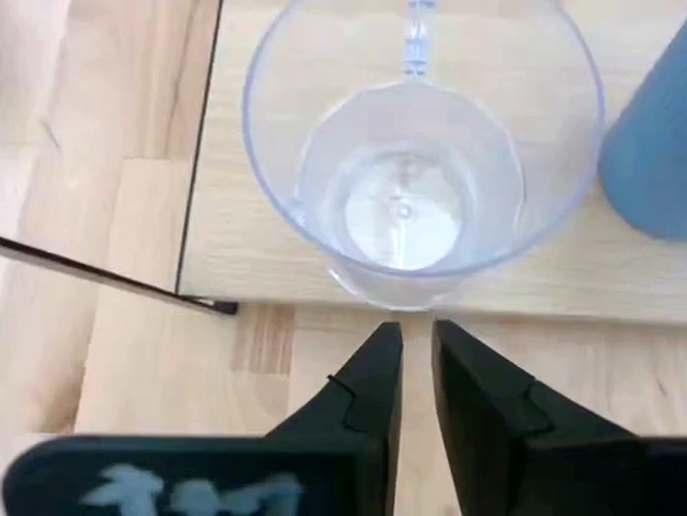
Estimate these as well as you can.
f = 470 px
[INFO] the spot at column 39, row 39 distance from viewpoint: 0.26 m.
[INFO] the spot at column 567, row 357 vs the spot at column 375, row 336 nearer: The spot at column 375, row 336.
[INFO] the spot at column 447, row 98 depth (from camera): 0.18 m.
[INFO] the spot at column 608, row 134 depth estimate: 0.17 m.
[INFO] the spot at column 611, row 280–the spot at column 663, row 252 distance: 0.02 m.
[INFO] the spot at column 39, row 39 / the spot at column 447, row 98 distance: 0.23 m.
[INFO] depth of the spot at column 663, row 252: 0.16 m.
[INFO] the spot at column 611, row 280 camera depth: 0.16 m.
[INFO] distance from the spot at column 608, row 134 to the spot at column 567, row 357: 0.09 m.
